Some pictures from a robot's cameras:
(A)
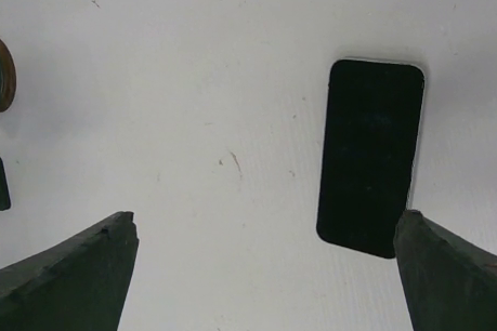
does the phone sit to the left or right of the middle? Right.
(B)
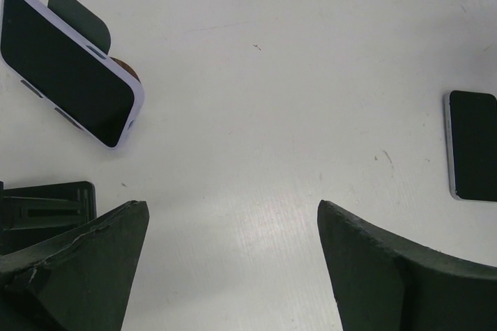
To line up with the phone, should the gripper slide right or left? Right.
